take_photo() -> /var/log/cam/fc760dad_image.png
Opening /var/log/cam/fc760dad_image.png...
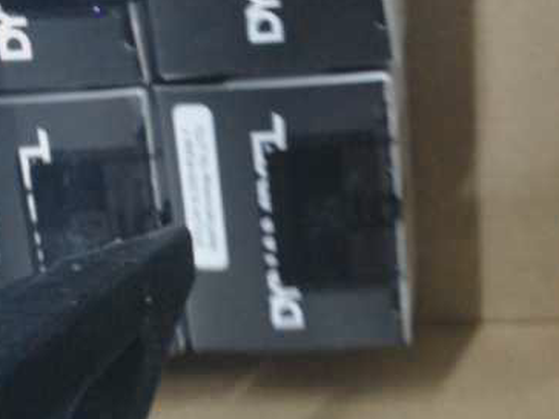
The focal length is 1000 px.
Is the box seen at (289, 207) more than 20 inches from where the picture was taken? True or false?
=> False.
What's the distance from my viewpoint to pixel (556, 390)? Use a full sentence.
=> Pixel (556, 390) lies at roughly 9.1 inches from the camera.
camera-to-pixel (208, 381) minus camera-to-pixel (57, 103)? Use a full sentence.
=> Compared with pixel (57, 103), pixel (208, 381) is farther from the lens by 1.8 inches.
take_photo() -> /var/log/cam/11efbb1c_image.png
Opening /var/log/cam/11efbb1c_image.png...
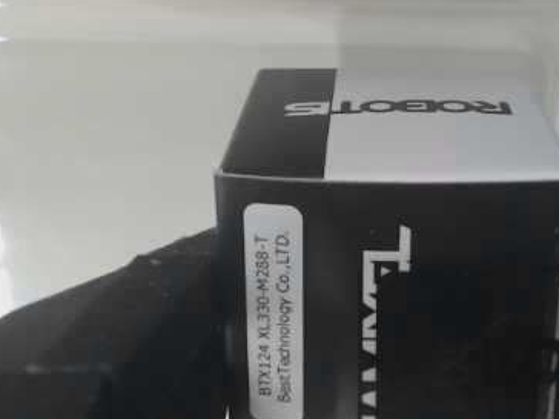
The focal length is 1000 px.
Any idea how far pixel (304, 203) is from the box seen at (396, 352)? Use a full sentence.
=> Taking depth into account, pixel (304, 203) and the box seen at (396, 352) are 1.0 inches apart.
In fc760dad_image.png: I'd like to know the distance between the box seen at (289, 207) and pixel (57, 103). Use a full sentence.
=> The box seen at (289, 207) and pixel (57, 103) sit about 2.0 inches from each other.
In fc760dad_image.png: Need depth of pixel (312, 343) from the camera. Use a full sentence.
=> The picture puts pixel (312, 343) at a depth of 8.5 inches.
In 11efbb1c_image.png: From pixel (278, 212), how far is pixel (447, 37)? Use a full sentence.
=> Going straight from pixel (278, 212) to pixel (447, 37) covers 3.8 inches.
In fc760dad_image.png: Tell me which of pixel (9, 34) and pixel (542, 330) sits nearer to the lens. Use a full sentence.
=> Between pixel (9, 34) and pixel (542, 330), the one closer to the camera is pixel (9, 34).
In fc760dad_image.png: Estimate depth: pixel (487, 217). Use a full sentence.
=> Relative to the camera, pixel (487, 217) sits at a depth of 10.1 inches.
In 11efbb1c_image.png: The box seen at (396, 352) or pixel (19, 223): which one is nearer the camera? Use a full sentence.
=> Comparing the box seen at (396, 352) with pixel (19, 223), the nearer to the camera is the box seen at (396, 352).
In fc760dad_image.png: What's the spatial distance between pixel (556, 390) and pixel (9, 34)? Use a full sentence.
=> Between pixel (556, 390) and pixel (9, 34), the distance is 5.7 inches.
